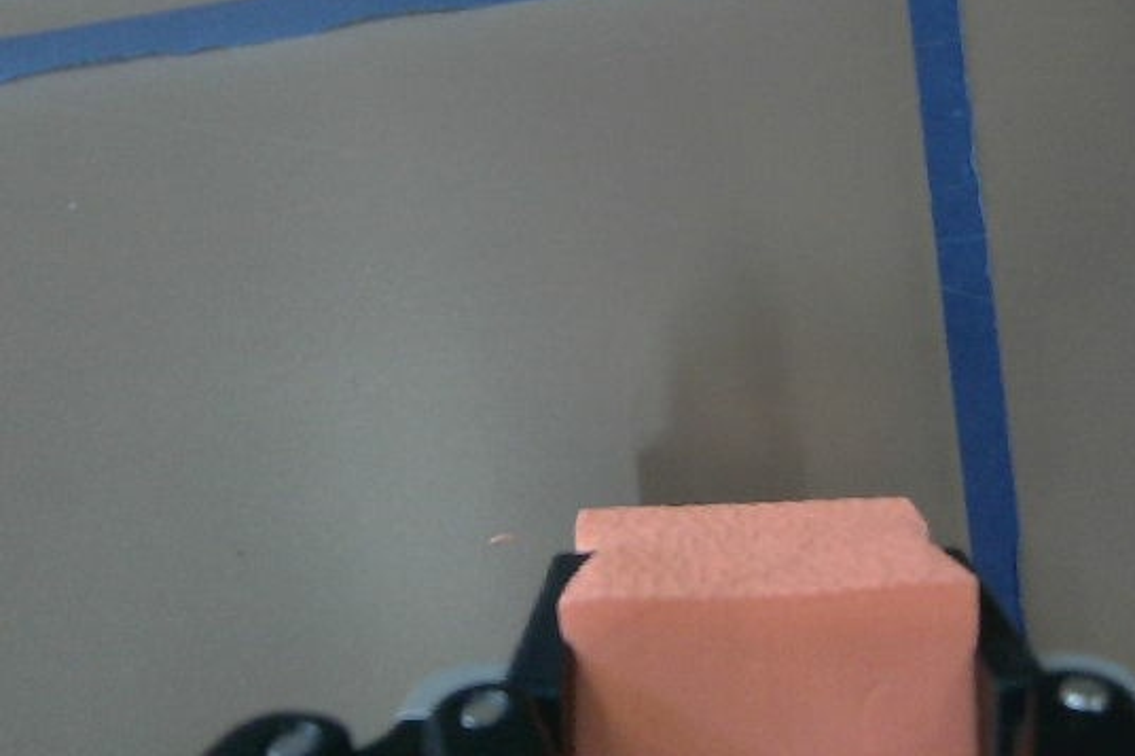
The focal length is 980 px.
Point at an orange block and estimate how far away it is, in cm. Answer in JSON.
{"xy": [778, 627], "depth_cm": 12.4}
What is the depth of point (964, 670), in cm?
12.6
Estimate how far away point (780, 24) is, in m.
0.193
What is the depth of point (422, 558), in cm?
20.3
